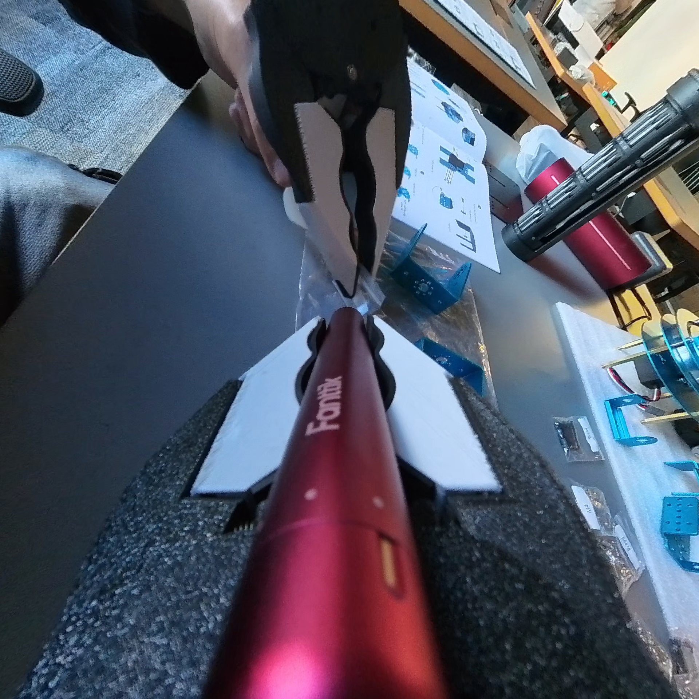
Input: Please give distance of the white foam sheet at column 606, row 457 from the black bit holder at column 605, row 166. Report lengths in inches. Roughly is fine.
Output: approximately 11 inches
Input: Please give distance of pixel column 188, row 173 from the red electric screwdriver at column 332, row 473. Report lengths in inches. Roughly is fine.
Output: approximately 9 inches
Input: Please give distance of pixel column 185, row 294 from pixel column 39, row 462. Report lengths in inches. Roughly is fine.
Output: approximately 4 inches
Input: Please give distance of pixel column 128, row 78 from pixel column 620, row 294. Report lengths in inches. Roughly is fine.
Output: approximately 71 inches
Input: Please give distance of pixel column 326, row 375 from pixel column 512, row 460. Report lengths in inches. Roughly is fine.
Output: approximately 2 inches
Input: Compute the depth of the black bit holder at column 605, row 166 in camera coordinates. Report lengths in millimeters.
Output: approximately 284 millimeters
